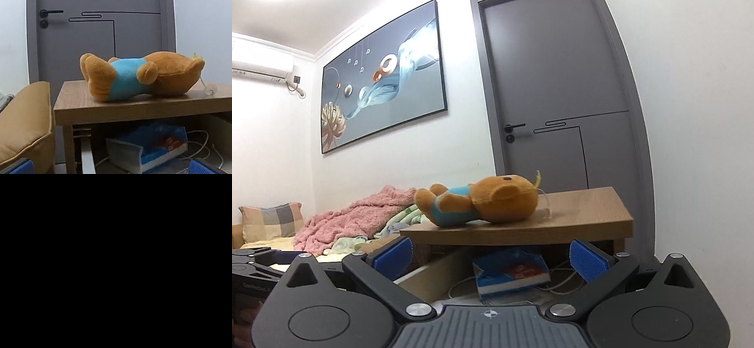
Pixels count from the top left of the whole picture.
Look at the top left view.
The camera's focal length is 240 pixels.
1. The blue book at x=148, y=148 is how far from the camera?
The camera is 43.8 centimetres from the blue book at x=148, y=148.
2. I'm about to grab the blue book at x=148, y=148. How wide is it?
About 8.9 centimetres.
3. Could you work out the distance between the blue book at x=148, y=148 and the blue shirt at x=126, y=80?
Close to 15.0 centimetres.
